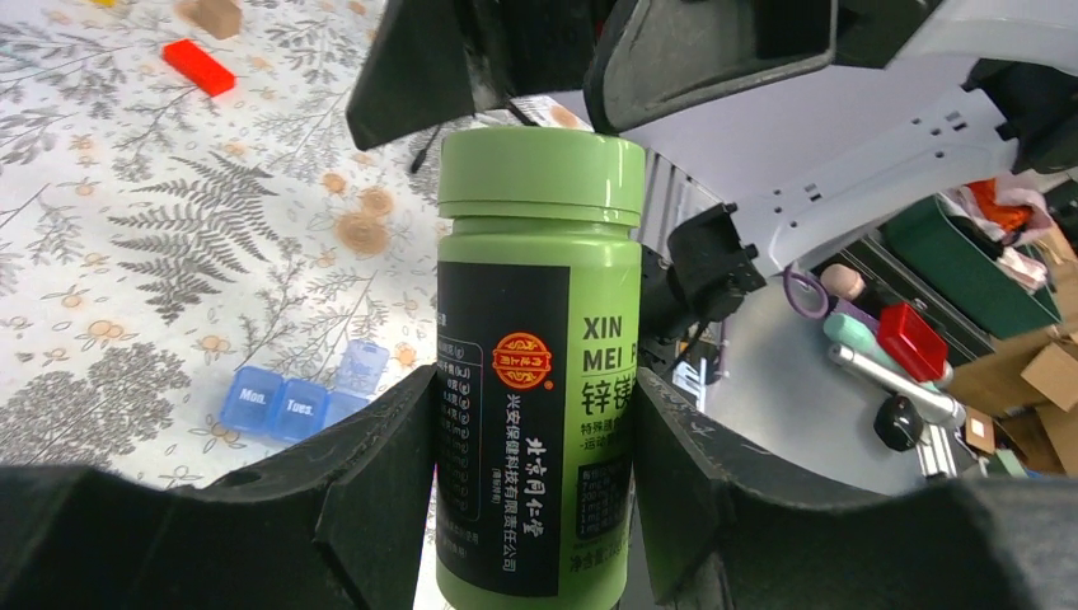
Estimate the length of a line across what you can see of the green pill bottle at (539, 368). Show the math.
True span ≈ 4.5 cm
Endpoints: (438, 367), (634, 370)
Span in the image = √((634 − 438)² + (370 − 367)²) = 196 px
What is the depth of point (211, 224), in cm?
40.6
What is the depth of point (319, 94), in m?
0.527
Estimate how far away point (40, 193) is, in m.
0.357
